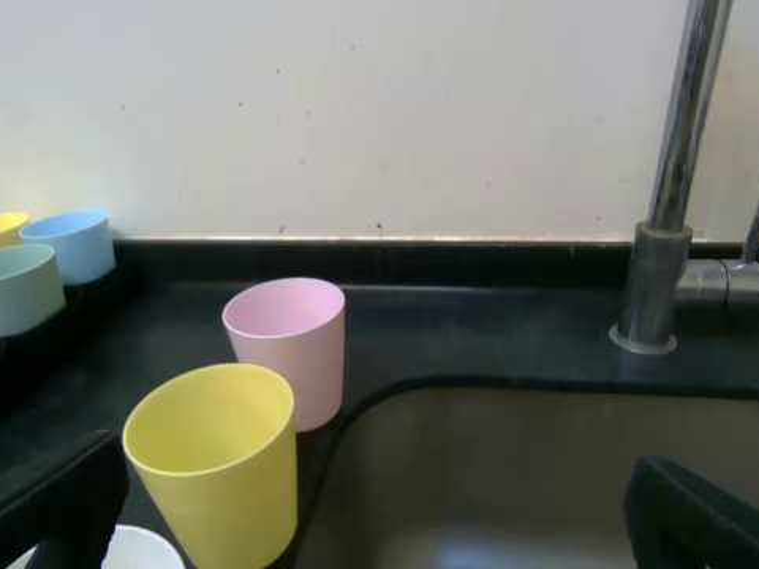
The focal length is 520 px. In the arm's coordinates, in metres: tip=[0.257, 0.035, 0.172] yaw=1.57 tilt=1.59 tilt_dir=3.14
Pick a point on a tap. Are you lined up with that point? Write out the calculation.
Tap: at (679, 176)
Spot straight below the gripper: below the picture
Offset right in the picture ~ 0.196 m
Offset up in the picture ~ 0.274 m
Picture right, in the arm's axes = (cos(yaw), sin(yaw)) = (cos(1.57), sin(1.57)) = (0.001, 1.000)
Picture up, in the arm's axes = (-sin(yaw), cos(yaw)) = (-1.000, 0.001)
Move = offset right * picture right + offset up * picture up = 0.196 * (0.001, 1.000) + 0.274 * (-1.000, 0.001) = (-0.274, 0.196) m
Target = tip + move = (0.257, 0.035) + (-0.274, 0.196) = (-0.017, 0.231) m
Length of the move = sqrt((-0.274)**2 + 0.196**2) = 0.337 m
Lined up (within 0.02 m)? 0.337 >= 0.02, so no
